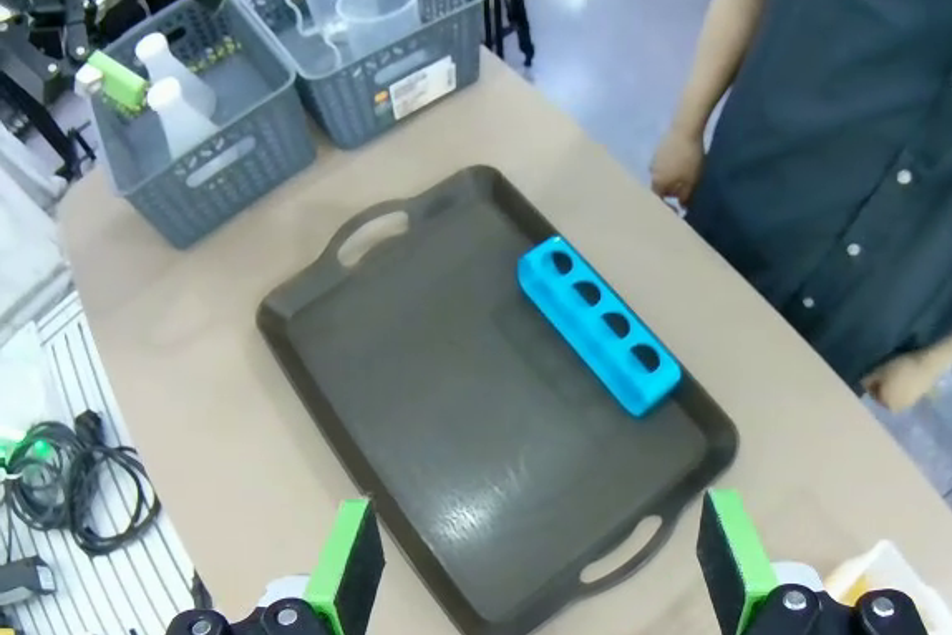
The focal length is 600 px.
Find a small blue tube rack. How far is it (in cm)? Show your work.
Location: (596, 322)
Opposite edges: (533, 249), (662, 398)
Span in the image = √((662 − 533)² + (398 − 249)²) = 197 px
Physical span ≈ 17.1 cm
Distance from the camera = focal length × physical span ÷ span in the image = 600 × 17.1 ÷ 197 = 52.1 cm
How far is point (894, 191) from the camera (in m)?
0.46
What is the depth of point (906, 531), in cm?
48.0
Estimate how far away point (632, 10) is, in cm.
209.9
